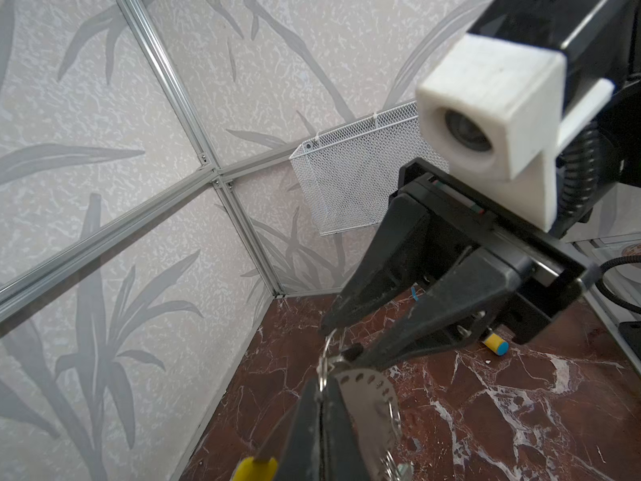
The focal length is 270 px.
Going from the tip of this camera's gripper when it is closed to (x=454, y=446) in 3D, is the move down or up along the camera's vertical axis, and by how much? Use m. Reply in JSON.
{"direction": "down", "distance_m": 0.222}

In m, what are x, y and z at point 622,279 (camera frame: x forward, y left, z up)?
(0.478, -0.546, -0.066)

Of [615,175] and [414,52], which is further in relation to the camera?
[414,52]

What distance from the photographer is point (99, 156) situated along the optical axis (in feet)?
1.595

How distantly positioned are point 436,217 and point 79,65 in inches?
25.58

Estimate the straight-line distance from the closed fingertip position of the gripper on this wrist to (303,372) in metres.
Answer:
0.518

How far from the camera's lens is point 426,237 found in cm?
15.1

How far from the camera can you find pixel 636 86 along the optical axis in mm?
141

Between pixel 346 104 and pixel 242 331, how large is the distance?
1.938 ft

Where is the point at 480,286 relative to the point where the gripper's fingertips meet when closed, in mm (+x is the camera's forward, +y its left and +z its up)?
(22, -69, 32)

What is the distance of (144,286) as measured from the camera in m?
0.525

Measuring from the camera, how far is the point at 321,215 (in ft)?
2.036

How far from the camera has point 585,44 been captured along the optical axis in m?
0.060

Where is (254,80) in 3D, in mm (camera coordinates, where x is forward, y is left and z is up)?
(592, 143, 328)

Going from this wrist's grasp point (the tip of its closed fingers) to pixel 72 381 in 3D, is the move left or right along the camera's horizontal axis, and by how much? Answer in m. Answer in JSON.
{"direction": "left", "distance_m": 0.371}

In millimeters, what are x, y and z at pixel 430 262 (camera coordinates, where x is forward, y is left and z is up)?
(168, -69, -13)

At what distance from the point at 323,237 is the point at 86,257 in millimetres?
503

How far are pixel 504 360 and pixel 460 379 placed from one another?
0.080 m

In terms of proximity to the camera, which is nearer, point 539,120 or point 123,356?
point 539,120

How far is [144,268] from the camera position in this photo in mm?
532

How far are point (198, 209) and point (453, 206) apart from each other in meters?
0.644

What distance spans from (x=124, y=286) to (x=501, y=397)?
654 millimetres

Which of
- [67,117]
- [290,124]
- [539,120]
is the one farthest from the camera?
[290,124]

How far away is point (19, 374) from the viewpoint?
14.15 inches

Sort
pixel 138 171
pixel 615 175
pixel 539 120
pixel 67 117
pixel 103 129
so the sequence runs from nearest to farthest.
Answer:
pixel 539 120
pixel 615 175
pixel 67 117
pixel 103 129
pixel 138 171

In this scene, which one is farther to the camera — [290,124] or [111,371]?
[290,124]

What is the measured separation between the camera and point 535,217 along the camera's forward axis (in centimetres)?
12.7
